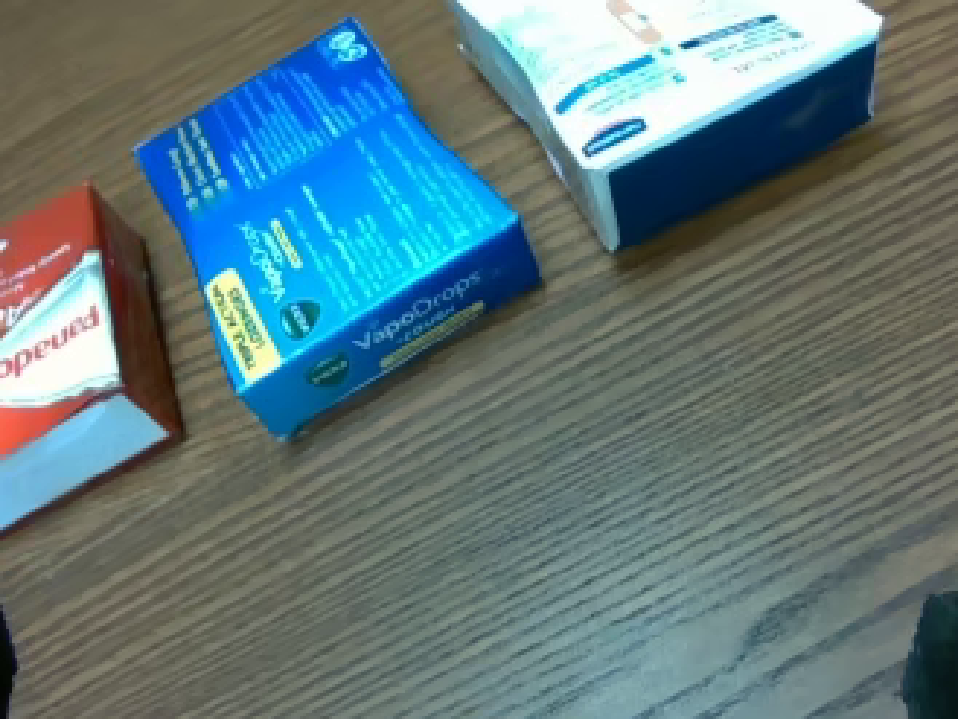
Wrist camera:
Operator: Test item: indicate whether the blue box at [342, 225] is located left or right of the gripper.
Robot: left
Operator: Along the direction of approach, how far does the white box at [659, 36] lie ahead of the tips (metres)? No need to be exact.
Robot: about 0.17 m
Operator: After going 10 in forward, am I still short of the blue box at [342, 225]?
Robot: no
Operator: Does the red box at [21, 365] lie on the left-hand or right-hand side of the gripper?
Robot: left
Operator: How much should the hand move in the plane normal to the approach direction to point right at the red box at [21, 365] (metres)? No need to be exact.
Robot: 0.12 m to the left, 0.05 m down
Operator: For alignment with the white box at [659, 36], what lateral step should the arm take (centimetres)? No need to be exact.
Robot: 5 cm to the right
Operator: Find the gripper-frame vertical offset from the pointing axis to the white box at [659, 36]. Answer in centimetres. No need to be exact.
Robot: 3 cm up
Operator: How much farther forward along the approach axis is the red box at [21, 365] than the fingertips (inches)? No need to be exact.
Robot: about 6 in
